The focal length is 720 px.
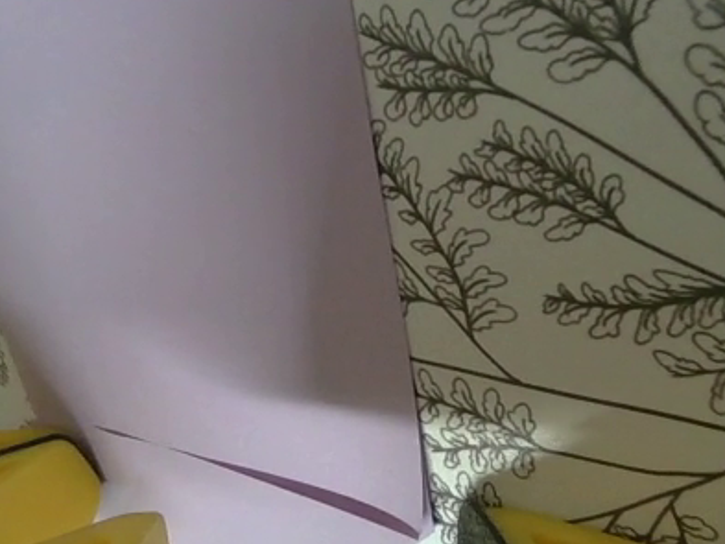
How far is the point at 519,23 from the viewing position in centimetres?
6.7

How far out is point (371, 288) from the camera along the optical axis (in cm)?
8.9

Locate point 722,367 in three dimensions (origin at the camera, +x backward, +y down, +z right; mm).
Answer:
(-69, 9, 33)

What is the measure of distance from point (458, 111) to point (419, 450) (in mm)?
45

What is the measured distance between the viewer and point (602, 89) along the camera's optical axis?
66 mm

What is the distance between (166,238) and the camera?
106 millimetres

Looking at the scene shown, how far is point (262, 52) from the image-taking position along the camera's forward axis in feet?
0.277

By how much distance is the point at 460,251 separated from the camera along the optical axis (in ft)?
0.263

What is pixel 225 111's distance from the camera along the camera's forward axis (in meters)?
0.091

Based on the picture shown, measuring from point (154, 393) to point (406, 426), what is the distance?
51 millimetres

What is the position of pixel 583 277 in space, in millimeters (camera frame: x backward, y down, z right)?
(-73, 1, 22)

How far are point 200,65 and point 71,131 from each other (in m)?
0.032

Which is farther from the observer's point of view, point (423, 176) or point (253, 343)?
point (253, 343)

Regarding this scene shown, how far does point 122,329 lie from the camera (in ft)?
0.395

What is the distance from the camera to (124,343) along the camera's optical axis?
12.2 cm

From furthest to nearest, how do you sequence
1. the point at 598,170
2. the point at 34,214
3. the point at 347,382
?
the point at 34,214
the point at 347,382
the point at 598,170

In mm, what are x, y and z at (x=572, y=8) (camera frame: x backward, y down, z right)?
(-64, -23, 18)

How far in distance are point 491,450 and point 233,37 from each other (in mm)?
59

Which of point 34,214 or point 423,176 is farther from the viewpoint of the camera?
point 34,214

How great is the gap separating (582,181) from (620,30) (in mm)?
14

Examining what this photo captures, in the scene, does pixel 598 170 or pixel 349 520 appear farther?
pixel 349 520

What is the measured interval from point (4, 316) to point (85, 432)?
0.097ft

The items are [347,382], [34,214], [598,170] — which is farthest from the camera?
[34,214]
